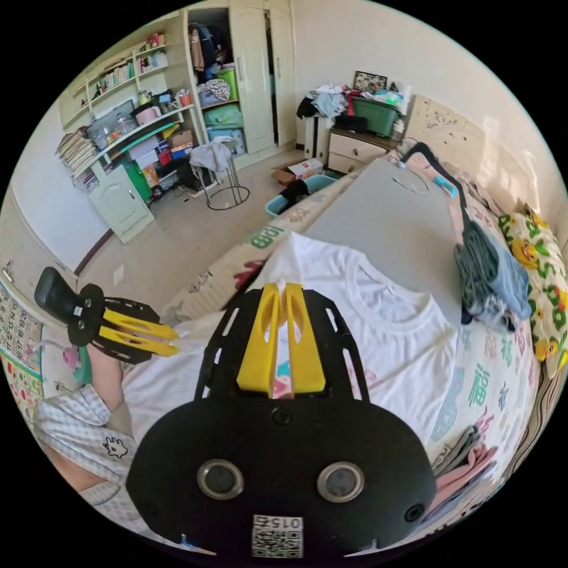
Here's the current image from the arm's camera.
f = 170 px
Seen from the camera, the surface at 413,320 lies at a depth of 28 centimetres.
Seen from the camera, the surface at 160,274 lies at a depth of 106 centimetres.
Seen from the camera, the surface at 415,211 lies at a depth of 48 centimetres.
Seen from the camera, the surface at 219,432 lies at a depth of 4 centimetres.
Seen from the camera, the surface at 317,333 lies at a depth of 8 centimetres.
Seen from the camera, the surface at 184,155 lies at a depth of 121 centimetres.
